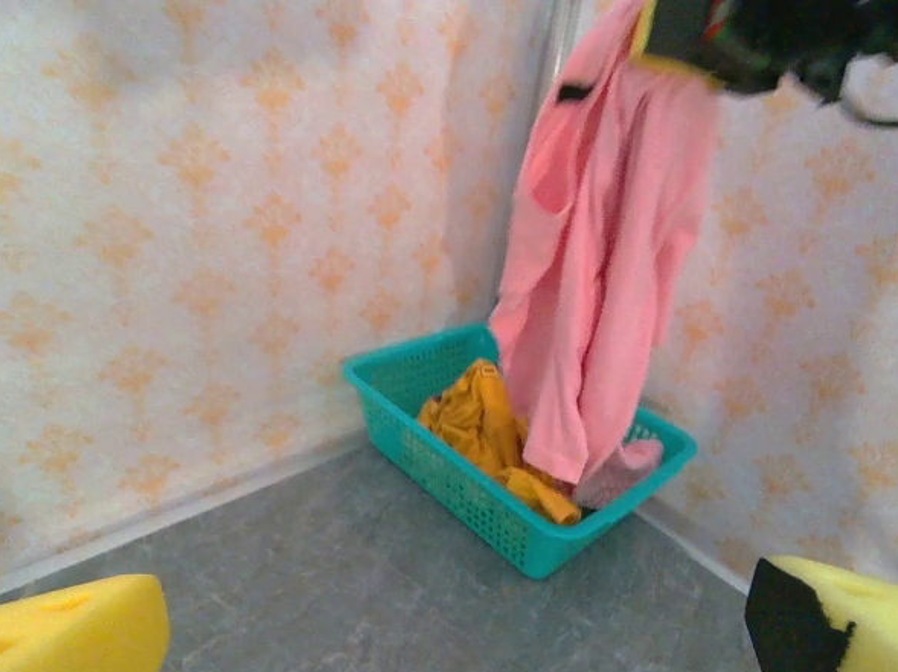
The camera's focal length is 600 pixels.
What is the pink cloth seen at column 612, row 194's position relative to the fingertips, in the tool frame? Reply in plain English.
The fingertips will meet the pink cloth after a gripper-frame move of 0.11 m right, 0.00 m up and 0.35 m forward.
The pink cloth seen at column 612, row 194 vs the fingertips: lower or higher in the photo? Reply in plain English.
The pink cloth seen at column 612, row 194 is higher in the photo.
